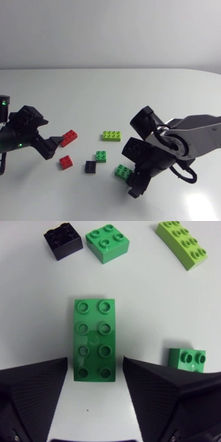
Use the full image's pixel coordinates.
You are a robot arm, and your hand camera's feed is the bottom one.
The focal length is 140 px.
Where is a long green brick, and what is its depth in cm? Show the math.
Pixel: (94, 337)
Opposite edges: (94, 299), (94, 382)
Apparent span = 382 - 299 = 83 px
Actual span: about 6.2 cm
Depth = focal length * actual span / apparent span = 140 * 6.2 / 83 = 10.5 cm
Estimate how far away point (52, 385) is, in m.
0.079
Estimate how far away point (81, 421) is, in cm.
11.0
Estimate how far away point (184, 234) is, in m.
0.113
